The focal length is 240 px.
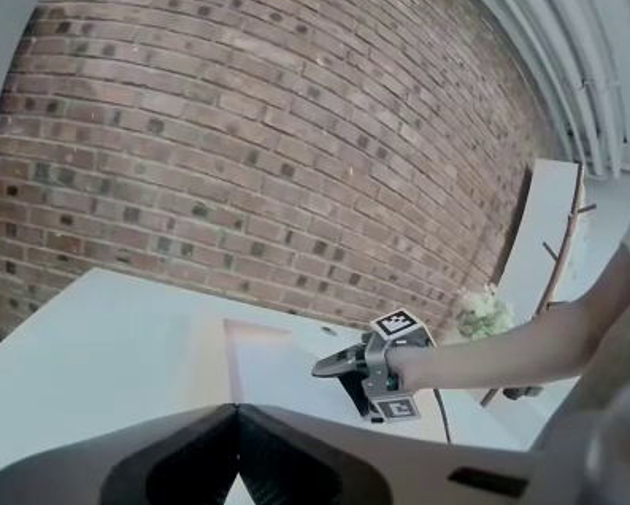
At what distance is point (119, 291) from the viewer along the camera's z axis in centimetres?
42.9

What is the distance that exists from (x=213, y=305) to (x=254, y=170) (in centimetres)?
38.6

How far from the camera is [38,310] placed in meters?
0.228

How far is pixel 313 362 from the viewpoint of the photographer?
0.519 m

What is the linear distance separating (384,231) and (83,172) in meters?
0.941

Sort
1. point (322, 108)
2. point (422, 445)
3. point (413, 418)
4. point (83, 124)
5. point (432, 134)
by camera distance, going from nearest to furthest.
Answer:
point (422, 445) → point (413, 418) → point (83, 124) → point (322, 108) → point (432, 134)

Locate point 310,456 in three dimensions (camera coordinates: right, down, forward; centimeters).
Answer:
(0.3, 6.0, 5.8)

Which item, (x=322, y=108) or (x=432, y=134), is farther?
(x=432, y=134)

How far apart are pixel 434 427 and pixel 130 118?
39.51 inches

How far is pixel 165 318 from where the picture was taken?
42.3 cm

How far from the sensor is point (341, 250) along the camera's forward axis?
819mm

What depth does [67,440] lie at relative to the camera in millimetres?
108

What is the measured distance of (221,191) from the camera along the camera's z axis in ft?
1.968

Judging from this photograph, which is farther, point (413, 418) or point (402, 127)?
point (402, 127)

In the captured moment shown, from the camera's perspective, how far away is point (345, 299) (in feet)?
2.886

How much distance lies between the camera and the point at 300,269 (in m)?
0.766

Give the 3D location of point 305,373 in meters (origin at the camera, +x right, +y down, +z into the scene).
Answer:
(-0.010, 0.247, 0.460)

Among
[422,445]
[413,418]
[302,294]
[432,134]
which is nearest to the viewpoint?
[422,445]

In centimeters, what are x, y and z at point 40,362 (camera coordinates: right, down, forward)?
(-34.9, 13.9, 15.7)

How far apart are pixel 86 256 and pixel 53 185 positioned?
0.219 metres

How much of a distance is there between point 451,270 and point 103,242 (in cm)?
135.6

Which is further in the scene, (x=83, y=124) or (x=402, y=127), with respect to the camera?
(x=402, y=127)

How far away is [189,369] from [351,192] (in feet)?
2.244
